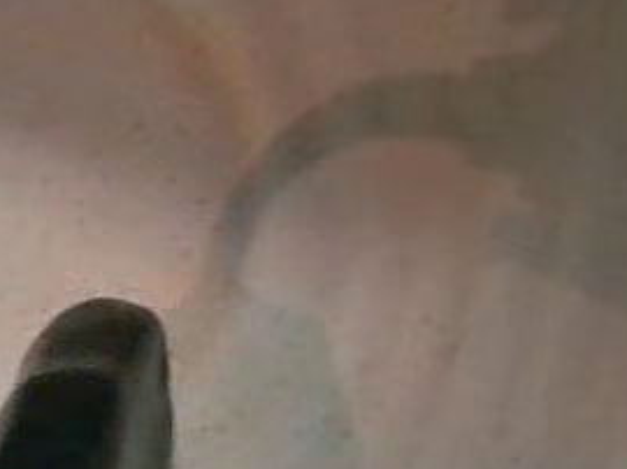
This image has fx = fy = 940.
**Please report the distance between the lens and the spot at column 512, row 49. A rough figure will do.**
9 cm

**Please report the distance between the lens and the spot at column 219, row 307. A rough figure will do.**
11 cm

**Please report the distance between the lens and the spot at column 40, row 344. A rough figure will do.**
8 cm

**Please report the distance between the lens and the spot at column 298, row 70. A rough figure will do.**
11 cm

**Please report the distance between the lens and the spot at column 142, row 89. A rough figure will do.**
12 cm

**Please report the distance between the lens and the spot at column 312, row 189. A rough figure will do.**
11 cm

